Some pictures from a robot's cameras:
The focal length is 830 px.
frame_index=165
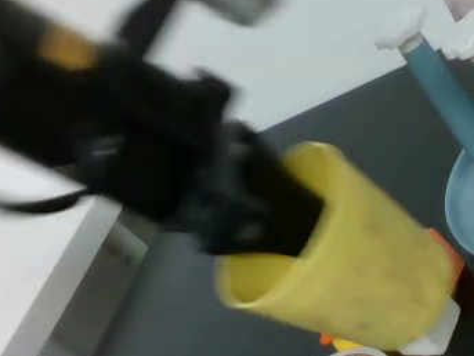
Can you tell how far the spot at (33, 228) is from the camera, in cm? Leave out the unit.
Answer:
91.2
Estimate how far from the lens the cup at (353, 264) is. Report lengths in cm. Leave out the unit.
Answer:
35.9
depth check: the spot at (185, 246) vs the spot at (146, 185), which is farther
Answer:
spot at (185, 246)
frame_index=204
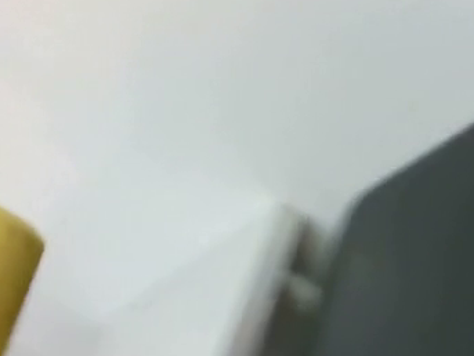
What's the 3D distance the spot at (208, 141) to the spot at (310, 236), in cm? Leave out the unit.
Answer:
15.0
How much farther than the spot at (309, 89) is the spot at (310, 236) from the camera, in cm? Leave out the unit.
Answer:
14.2
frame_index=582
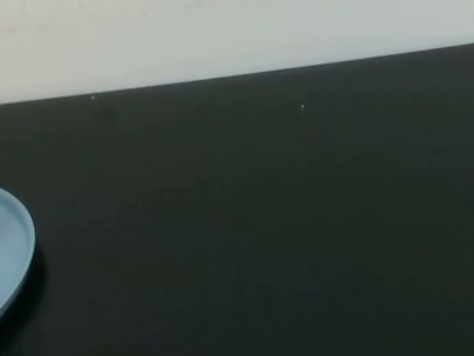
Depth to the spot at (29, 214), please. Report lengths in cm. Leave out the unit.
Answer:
48.0
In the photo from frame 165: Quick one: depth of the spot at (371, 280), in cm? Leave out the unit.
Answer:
36.7
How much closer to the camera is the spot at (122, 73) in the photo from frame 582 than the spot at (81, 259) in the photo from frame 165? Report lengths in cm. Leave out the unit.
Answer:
22.6
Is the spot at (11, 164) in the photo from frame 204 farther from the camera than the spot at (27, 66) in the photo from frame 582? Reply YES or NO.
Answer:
YES.
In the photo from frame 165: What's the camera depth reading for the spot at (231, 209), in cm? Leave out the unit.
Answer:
34.0
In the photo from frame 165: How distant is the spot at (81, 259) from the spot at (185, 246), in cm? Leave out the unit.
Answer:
14.7
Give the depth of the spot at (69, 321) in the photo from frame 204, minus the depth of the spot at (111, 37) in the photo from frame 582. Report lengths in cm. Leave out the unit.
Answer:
68.5
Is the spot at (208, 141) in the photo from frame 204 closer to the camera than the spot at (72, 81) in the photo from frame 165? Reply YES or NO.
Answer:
NO.
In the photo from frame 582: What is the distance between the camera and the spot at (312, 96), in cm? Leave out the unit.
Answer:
54.4
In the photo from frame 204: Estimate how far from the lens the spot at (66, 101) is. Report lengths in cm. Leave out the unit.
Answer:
87.3
